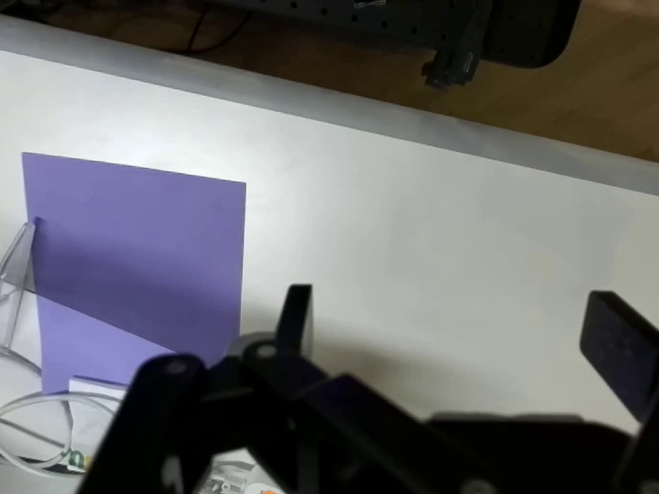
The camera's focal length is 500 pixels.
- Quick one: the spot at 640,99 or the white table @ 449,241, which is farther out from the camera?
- It's the spot at 640,99.
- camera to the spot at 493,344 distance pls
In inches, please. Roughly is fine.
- I'd say 25 in.
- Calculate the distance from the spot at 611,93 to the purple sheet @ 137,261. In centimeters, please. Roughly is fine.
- Just about 140 cm.
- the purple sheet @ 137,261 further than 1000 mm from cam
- No
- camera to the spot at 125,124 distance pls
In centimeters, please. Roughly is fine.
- Close to 58 cm.
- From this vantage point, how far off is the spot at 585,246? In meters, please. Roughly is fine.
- About 0.58 m.
